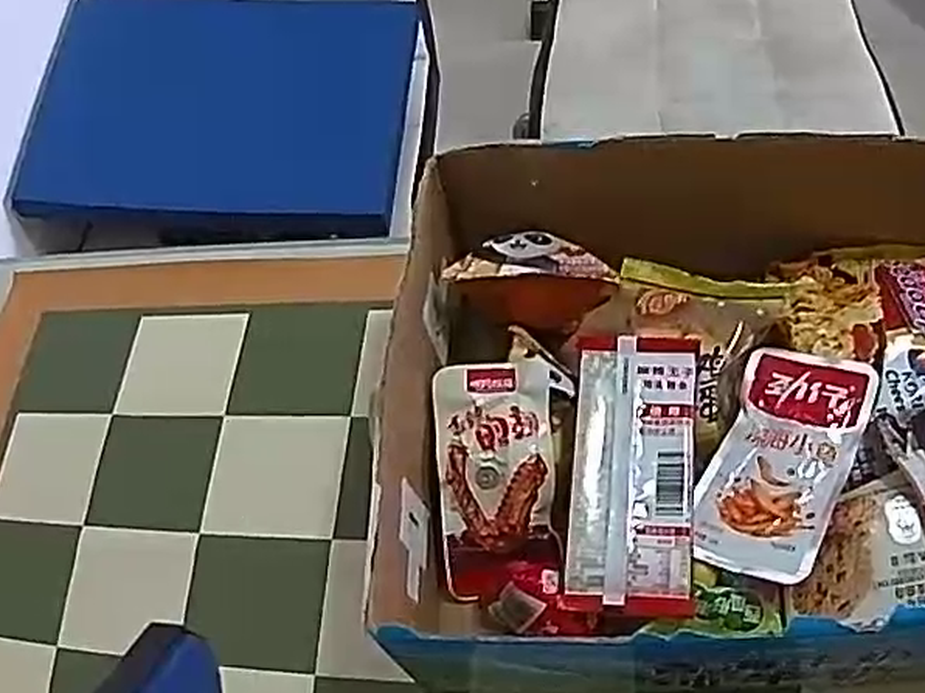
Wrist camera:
1. If x increases rightward in the image, is the image x of the red-and-white packet at (787, 461) minus the image x of the long white bar pack positive or negative?
Positive.
2. Suppose the picture is rotated 270 degrees counterclockwise. Is the long white bar pack then in the bottom or top half?
Bottom.
